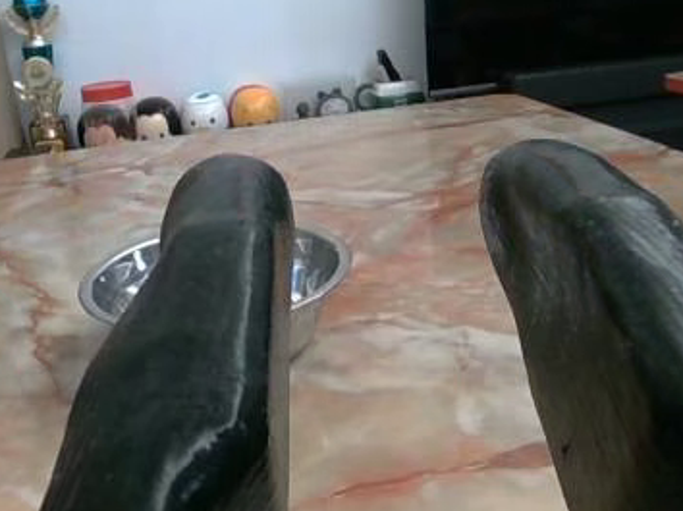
Question: Depth to pixel (24, 357), please. Answer in a sentence.
Answer: Seen from the camera, pixel (24, 357) lies at a depth of 0.437m.

Question: Along the viewing direction, how far away is pixel (415, 361)? Answer in a sentence.
Answer: The picture puts pixel (415, 361) at a depth of 0.404m.

Question: Pixel (500, 452): more than 0.6m from the lens or not?
Answer: No.

Question: What is the distance between the camera and pixel (359, 344)? Answer in a sentence.
Answer: Pixel (359, 344) sits 0.426m from the camera.

Question: Please identify which of pixel (354, 336) and pixel (203, 193) is nearest the camera. Answer in a sentence.
Answer: Of the two, pixel (354, 336) and pixel (203, 193), the one nearest the camera is pixel (203, 193).

